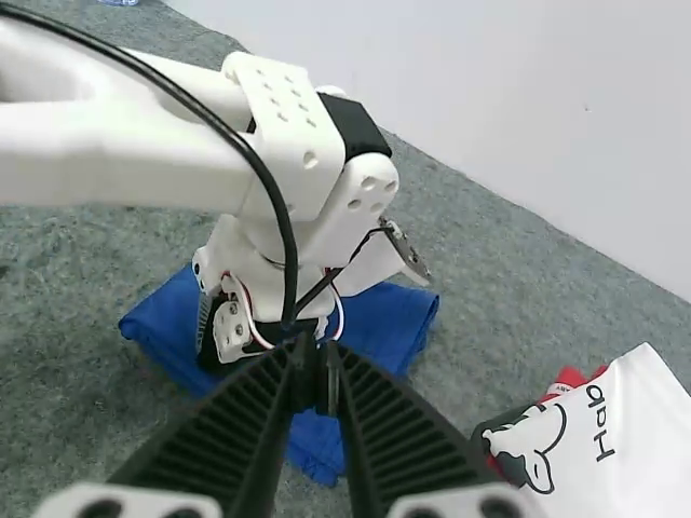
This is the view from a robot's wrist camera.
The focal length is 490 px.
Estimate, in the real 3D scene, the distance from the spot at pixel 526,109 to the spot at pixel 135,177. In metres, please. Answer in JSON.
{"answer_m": 0.461}

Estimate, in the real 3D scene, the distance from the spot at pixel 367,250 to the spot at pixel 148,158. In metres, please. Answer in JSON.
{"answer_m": 0.130}

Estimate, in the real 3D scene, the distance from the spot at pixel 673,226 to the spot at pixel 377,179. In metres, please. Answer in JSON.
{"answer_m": 0.471}

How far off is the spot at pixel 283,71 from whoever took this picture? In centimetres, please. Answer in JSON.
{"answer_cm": 19.0}

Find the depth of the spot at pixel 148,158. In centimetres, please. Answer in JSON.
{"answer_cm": 14.2}

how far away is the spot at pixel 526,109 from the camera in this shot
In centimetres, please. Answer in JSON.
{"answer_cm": 51.2}

